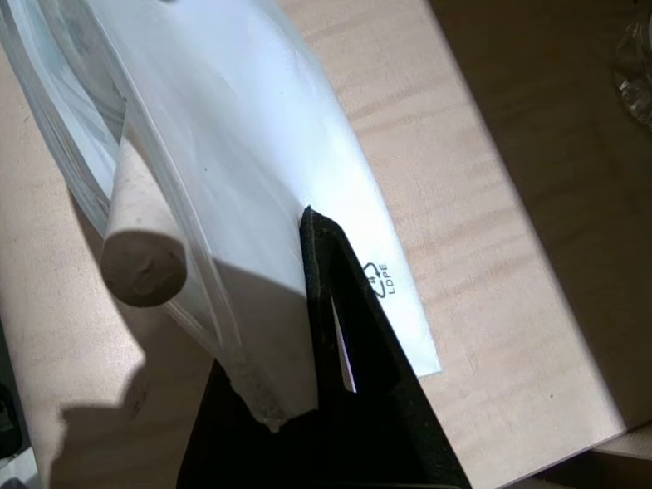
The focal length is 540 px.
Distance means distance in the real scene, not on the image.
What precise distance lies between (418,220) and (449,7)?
0.343 ft

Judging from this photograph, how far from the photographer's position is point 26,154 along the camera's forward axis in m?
0.187

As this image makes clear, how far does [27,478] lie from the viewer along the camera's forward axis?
1.783ft

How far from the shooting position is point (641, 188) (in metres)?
0.251

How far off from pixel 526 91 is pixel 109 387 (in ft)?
0.695

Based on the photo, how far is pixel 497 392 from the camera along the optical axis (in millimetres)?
209

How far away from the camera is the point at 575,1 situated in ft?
0.886

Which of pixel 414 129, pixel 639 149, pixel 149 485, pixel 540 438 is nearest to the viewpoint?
pixel 149 485

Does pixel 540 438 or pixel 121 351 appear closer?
pixel 121 351

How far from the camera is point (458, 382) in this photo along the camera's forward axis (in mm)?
206

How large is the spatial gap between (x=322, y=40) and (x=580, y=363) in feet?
0.542

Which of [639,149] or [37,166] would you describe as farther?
[639,149]

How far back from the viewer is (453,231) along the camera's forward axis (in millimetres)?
223

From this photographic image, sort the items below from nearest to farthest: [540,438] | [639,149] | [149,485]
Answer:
[149,485] < [540,438] < [639,149]

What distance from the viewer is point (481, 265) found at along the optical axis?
22.2cm

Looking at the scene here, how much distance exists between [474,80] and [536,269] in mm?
85

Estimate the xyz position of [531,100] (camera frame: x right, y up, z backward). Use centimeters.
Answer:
(8.9, 6.3, -24.9)

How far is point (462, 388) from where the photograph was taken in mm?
206

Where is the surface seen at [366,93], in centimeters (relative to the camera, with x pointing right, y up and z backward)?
(1.6, 6.3, -22.9)

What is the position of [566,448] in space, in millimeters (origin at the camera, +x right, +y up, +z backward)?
(87, -75, -209)

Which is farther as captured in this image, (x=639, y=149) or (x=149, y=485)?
(x=639, y=149)

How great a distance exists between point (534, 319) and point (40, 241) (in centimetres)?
18.9

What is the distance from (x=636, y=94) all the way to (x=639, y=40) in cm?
2.2
